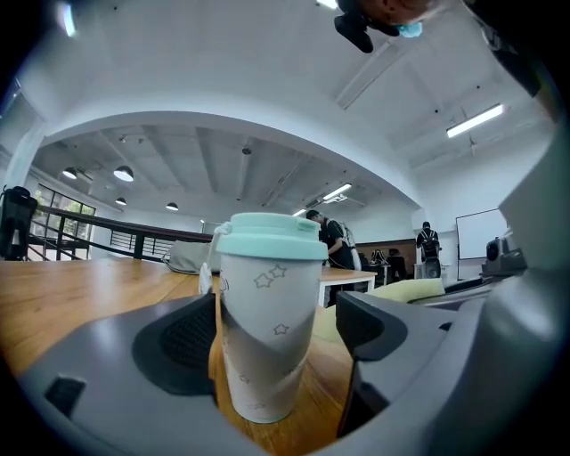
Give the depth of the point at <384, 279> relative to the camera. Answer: 2.83 m
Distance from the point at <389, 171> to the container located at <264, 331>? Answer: 2.86 m
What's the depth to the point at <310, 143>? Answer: 1.34 m
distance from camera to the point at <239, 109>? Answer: 1.09 m
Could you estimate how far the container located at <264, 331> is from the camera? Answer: 0.07 m
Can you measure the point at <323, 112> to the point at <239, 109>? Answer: 1.23 m
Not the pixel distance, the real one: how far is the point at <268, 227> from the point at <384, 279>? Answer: 4.01 m
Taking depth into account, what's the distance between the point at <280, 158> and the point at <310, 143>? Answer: 2.28 m
